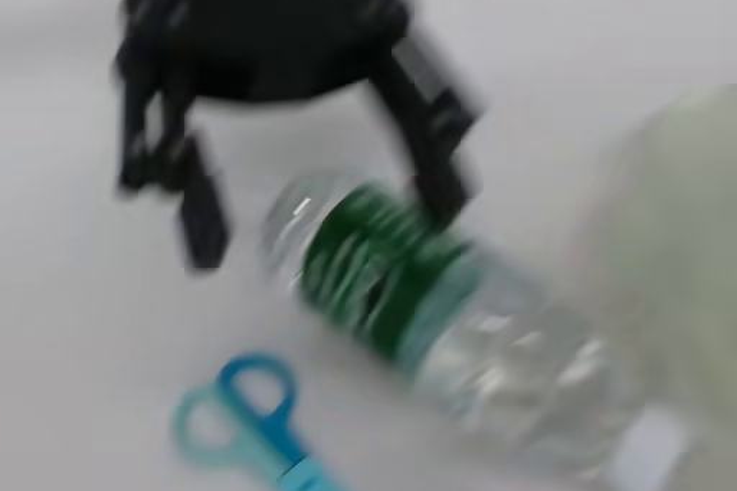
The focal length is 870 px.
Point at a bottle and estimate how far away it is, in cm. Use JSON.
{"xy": [508, 360], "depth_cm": 31.0}
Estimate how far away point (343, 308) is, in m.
0.341
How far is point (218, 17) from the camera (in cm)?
29.3
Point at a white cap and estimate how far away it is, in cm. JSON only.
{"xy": [648, 454], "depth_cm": 28.8}
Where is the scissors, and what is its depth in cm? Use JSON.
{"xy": [265, 447], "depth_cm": 33.8}
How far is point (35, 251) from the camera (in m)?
0.429
